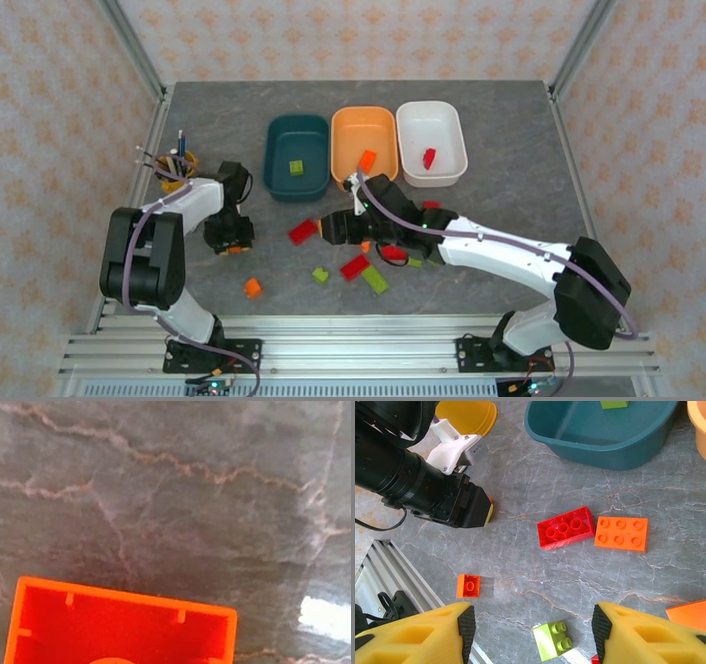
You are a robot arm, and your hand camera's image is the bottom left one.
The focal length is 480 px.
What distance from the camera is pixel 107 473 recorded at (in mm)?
72

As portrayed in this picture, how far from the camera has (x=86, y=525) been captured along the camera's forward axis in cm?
7.6

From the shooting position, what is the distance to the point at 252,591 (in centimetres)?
8.2

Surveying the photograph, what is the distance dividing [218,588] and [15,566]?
3.4cm

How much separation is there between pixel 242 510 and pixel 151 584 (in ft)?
0.06

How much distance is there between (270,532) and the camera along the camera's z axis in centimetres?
7.7

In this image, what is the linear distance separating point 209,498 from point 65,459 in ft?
0.07

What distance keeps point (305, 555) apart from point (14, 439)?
0.05m

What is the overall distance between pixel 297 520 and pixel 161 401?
27 mm

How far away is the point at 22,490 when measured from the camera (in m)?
0.07

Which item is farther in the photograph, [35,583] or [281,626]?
[281,626]

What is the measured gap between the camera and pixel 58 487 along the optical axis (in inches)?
2.86

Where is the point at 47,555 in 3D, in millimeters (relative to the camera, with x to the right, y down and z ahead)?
(-21, 4, 78)

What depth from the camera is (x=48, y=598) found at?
6.9 centimetres

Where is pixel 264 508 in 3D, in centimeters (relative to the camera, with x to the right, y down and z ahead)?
(1.3, -0.4, 7.6)

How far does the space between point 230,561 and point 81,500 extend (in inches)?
1.01

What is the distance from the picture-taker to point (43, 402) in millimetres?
67

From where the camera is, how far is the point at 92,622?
0.07 meters

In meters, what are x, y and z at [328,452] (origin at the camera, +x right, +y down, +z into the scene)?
(0.021, -0.011, 0.072)
